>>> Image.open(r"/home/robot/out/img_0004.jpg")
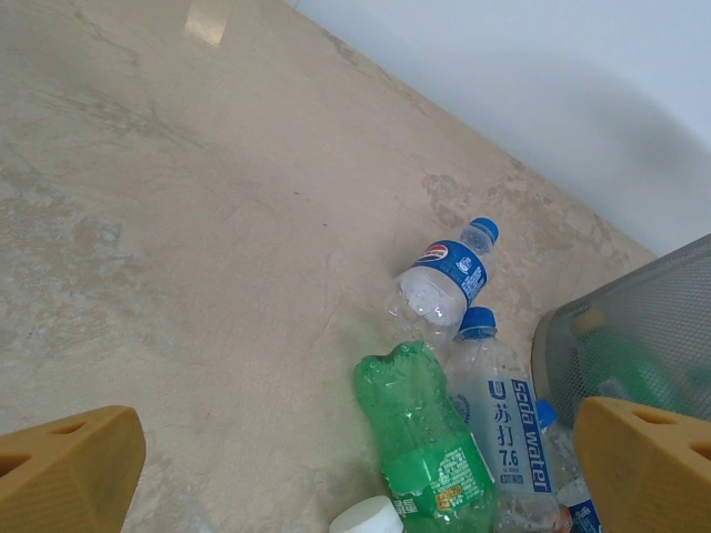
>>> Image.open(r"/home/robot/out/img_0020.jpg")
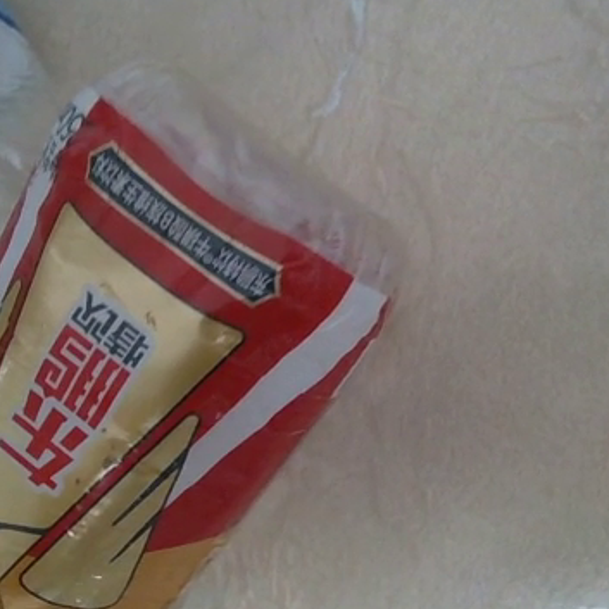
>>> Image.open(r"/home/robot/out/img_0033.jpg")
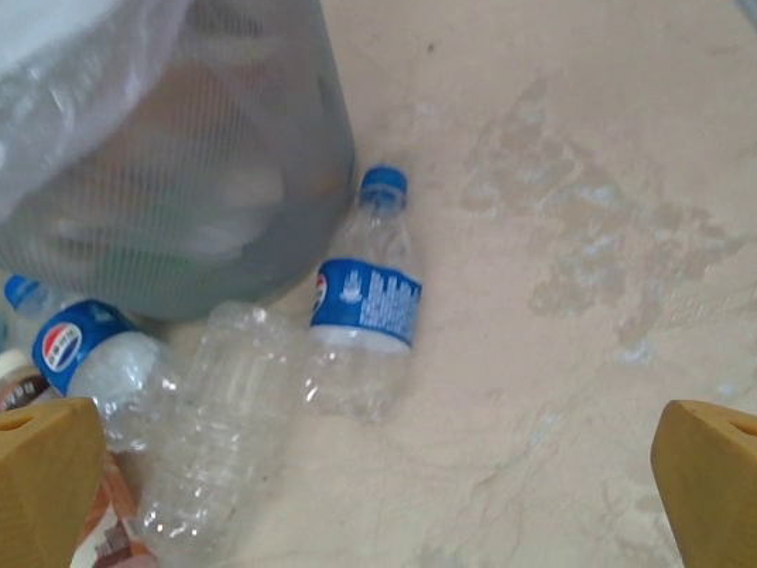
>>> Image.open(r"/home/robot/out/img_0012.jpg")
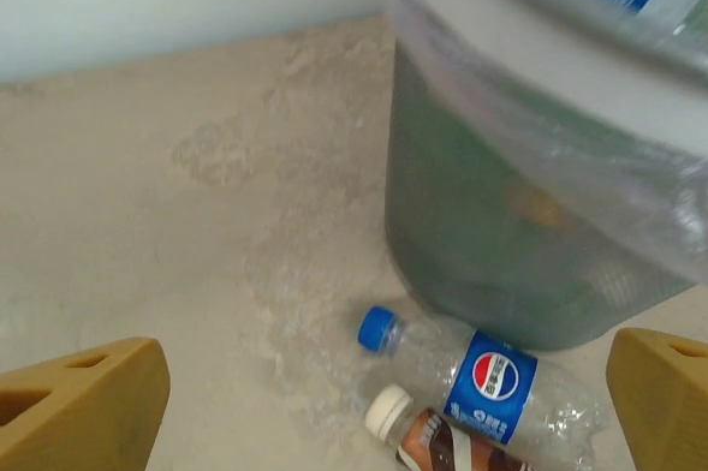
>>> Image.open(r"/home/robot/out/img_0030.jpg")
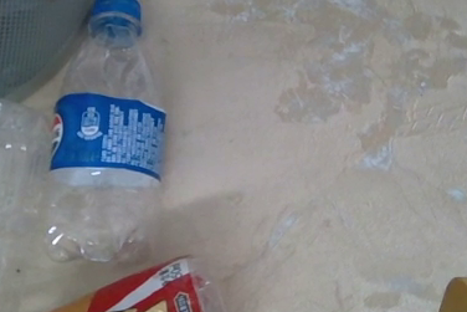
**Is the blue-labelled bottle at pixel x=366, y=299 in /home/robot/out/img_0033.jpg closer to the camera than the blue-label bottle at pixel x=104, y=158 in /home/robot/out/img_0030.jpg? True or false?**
False

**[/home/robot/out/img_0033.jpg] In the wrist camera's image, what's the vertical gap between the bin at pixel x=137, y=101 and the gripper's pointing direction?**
0.033 m up

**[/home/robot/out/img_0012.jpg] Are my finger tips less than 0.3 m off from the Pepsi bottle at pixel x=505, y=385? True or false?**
True

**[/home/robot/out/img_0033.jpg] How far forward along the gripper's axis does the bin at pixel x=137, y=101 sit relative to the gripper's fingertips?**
Roughly 0.087 m

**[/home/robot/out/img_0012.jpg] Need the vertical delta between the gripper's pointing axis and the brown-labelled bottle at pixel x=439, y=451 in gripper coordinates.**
0.185 m down

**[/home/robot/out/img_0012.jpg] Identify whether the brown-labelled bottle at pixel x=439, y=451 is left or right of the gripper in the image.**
Right

